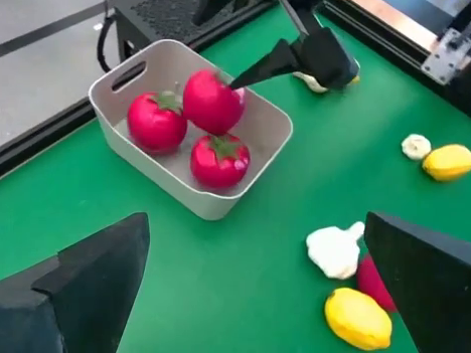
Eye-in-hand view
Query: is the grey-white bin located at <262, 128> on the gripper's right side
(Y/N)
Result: Y.
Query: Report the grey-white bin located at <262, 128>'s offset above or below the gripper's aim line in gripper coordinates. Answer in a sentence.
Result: In gripper coordinates, the vertical correction needed to align with the grey-white bin located at <262, 128> is 28 millimeters down.
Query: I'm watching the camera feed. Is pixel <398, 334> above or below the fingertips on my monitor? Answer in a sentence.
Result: In the photo, pixel <398, 334> is below the fingertips.
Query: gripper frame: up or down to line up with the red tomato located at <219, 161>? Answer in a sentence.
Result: In gripper coordinates, the vertical direction toward the red tomato located at <219, 161> is down.
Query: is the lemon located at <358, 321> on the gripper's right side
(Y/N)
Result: Y.
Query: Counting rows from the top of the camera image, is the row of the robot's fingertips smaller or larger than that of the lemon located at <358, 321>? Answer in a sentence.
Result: The row number is smaller for the robot's fingertips.
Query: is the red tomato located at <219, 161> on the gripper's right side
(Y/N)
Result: N.
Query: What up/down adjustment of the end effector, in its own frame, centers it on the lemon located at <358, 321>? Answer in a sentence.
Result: For the arm to point straight at the lemon located at <358, 321>, its up/down shift in the gripper's own frame is 185 millimeters down.
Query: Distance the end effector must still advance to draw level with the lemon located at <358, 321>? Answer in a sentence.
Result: Ignoring sideways offset, the lemon located at <358, 321> is ahead of the fingertips along the gripper's pointing direction by 151 millimeters.
